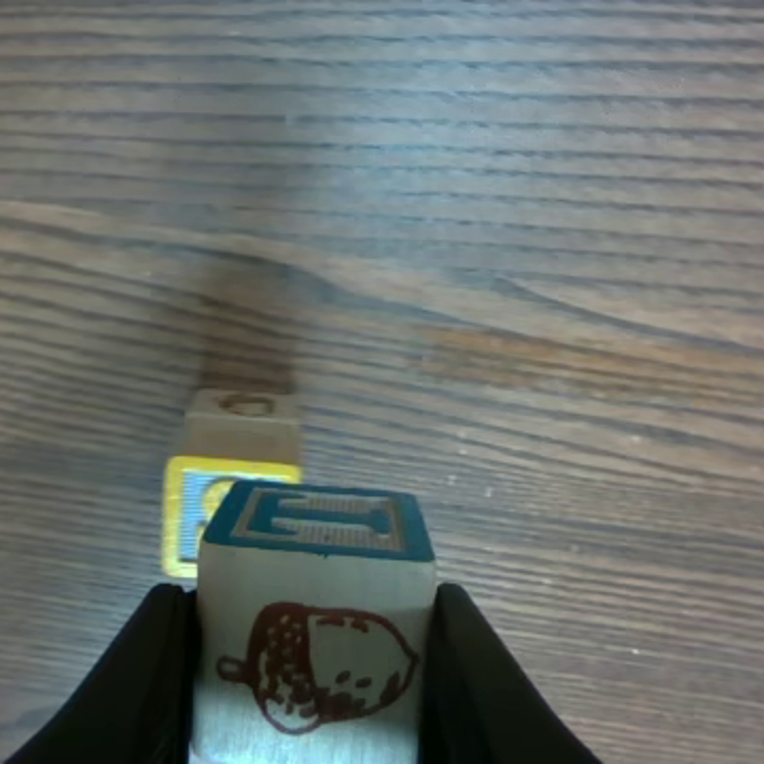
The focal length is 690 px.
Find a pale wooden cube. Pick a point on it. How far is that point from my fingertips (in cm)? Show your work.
Where the fingertips would meet: at (281, 628), depth ~ 9.5 cm
Pale wooden cube: at (317, 576), depth ~ 8.5 cm
Ahead = object depth - fingertip depth = 8.5 - 9.5 = -1.0 cm
Right of the fingertips ~ 0.4 cm
Down from the fingertips ~ -1.0 cm
Distance = sqrt(ahead**2 + right**2 + down**2) = sqrt((-1.0)**2 + 0.4**2 + (-1.0)**2) = 1.5 cm
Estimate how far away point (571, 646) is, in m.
0.236
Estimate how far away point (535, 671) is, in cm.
23.8
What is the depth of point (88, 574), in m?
0.227
